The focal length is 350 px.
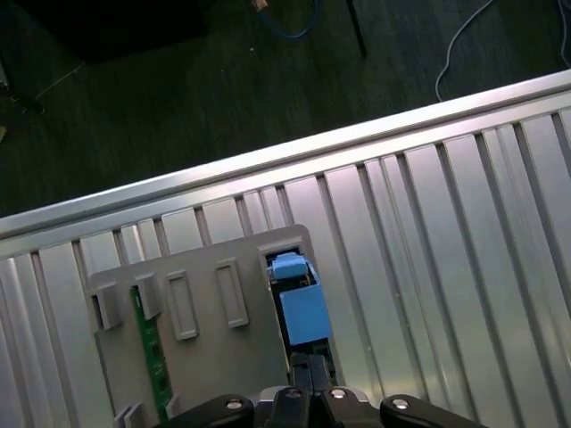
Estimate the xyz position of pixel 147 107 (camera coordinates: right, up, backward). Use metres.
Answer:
(-0.456, 0.367, -1.158)

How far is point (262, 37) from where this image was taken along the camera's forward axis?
1177 millimetres

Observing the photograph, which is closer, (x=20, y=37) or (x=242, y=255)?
(x=242, y=255)

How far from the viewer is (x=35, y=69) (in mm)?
1158

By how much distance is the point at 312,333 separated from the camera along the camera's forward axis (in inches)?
6.71

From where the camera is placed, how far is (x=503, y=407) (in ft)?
1.073

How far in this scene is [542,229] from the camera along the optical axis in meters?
0.335

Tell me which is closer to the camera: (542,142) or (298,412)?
(298,412)

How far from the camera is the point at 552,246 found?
0.336 meters

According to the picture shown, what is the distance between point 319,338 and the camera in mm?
171

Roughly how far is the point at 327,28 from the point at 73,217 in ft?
3.693

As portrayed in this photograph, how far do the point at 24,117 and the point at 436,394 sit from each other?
55.21 inches

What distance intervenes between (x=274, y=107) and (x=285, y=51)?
0.646 feet

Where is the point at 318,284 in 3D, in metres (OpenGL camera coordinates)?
(0.016, -0.033, -0.174)

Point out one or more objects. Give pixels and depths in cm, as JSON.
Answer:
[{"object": "green circuit board", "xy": [145, 339], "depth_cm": 29.5}, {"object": "grey holder", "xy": [215, 358], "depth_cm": 31.7}]

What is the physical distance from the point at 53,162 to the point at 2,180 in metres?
0.178

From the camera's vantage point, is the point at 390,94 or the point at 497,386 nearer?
the point at 497,386

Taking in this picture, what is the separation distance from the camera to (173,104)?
1160 millimetres
